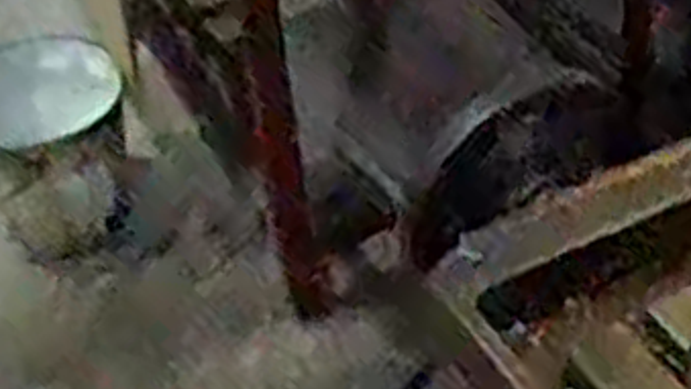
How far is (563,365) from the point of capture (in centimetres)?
63.3

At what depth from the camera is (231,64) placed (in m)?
0.442

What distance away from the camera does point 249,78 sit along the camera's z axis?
462 millimetres

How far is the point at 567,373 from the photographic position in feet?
2.067

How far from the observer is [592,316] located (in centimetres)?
64.9

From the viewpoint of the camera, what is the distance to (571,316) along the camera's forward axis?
0.646m

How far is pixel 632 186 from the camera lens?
724 mm

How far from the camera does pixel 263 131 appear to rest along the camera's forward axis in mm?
473
